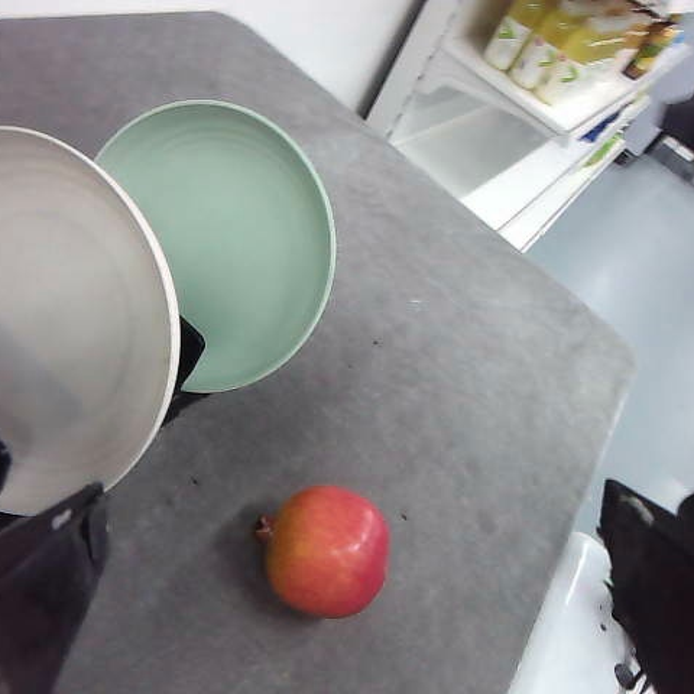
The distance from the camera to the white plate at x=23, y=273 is 375 mm.
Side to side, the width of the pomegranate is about 80 mm.
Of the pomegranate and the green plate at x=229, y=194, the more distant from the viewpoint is the green plate.
